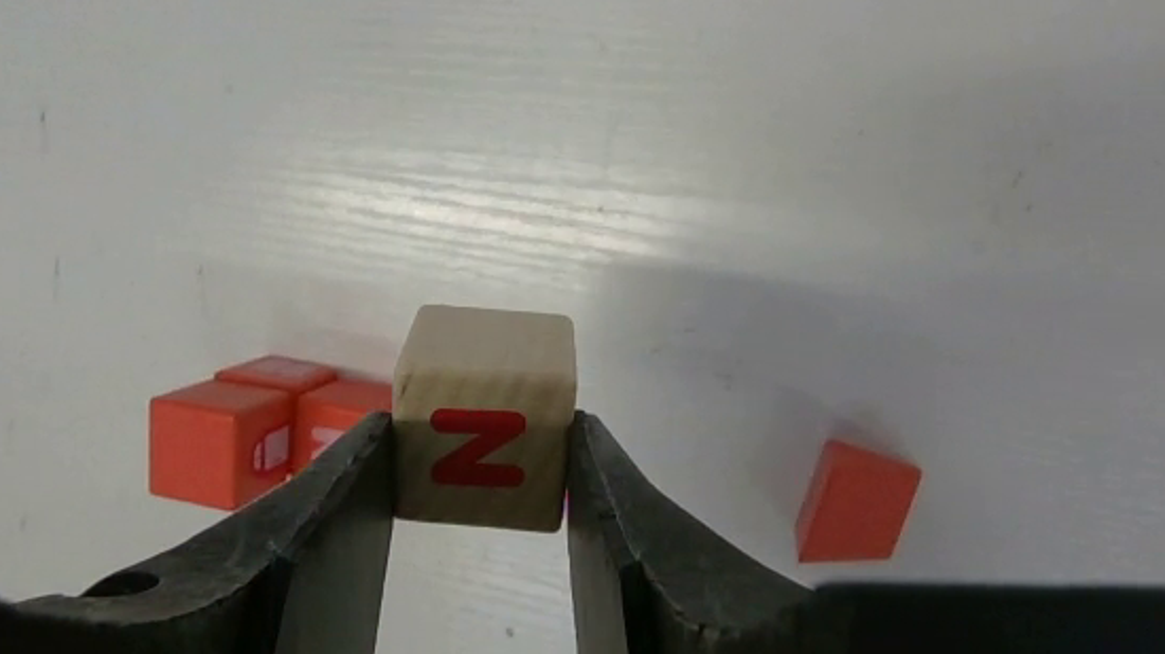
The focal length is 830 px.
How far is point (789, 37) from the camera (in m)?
0.230
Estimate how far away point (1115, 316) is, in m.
0.218
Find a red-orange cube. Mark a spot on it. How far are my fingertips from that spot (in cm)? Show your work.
Where the fingertips would meet: at (479, 433), depth ≈ 14.9 cm
Red-orange cube: at (219, 432), depth ≈ 22.9 cm
Ahead = object depth − fingertip depth = 22.9 − 14.9 = 8.0 cm
Right of the fingertips ≈ -7.5 cm
Down from the fingertips ≈ 1.0 cm
Distance = √(ahead² + right² + down²) = √(8.0² + (-7.5)² + 1.0²) = 11.0 cm
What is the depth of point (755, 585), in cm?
7.4
